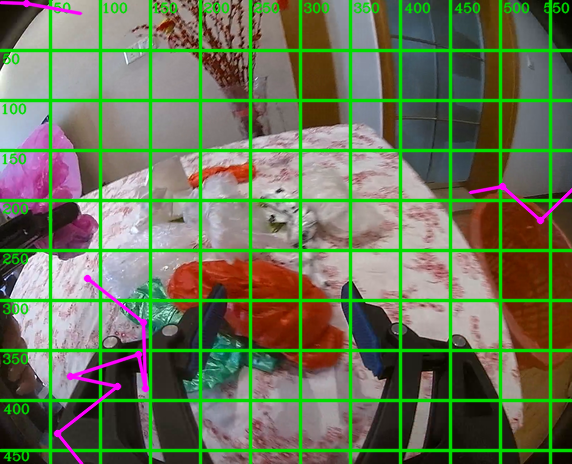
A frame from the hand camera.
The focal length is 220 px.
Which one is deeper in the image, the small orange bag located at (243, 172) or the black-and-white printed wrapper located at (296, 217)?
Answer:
the small orange bag
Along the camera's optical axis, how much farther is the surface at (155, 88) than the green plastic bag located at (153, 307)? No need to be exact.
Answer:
approximately 515 mm
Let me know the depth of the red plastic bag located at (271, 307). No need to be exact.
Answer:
approximately 124 mm
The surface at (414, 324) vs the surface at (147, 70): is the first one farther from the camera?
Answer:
no
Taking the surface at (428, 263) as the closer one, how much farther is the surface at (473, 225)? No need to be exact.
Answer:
approximately 26 mm
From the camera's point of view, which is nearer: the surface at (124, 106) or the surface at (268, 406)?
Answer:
the surface at (268, 406)
